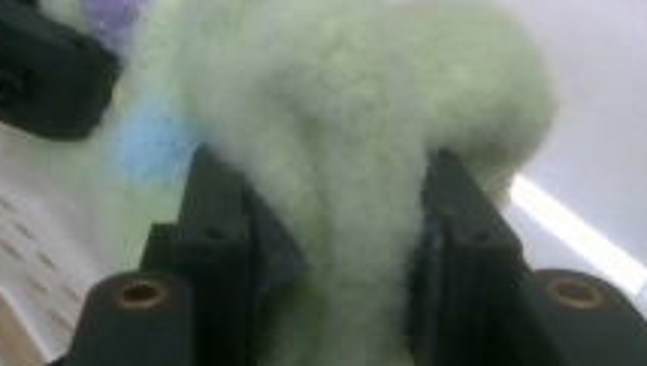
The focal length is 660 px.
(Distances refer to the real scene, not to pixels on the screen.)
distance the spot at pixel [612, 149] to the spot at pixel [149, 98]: 0.131m
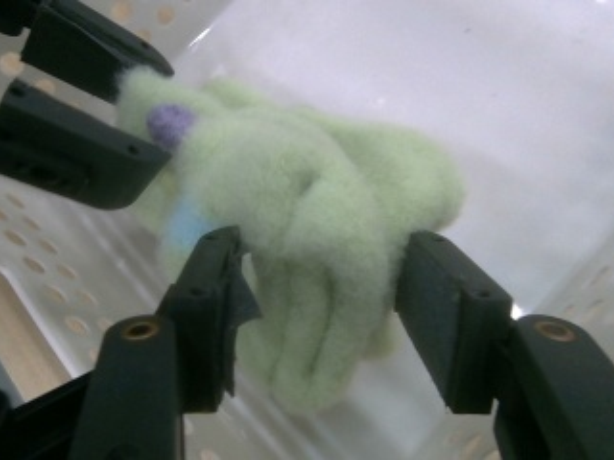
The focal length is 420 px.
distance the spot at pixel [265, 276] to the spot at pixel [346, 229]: 0.024m
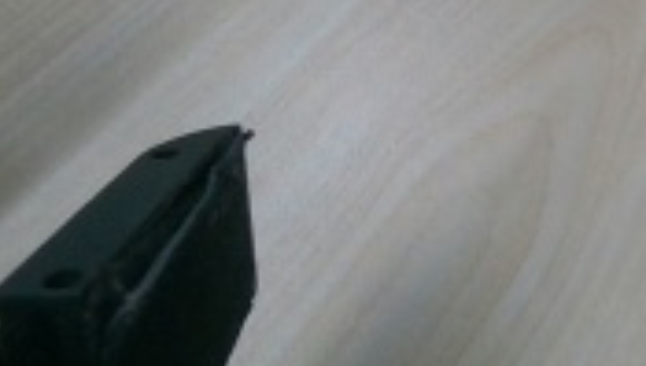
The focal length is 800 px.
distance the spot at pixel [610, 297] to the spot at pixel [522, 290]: 0.018m
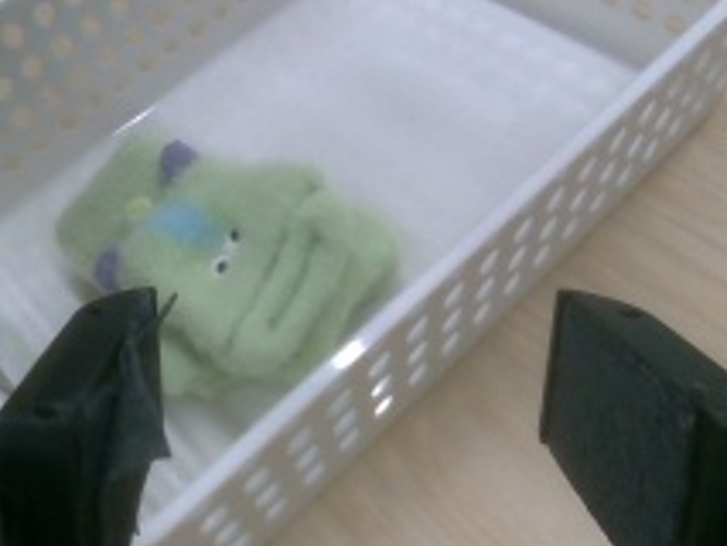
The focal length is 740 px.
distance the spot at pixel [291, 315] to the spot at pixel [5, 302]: 0.142m
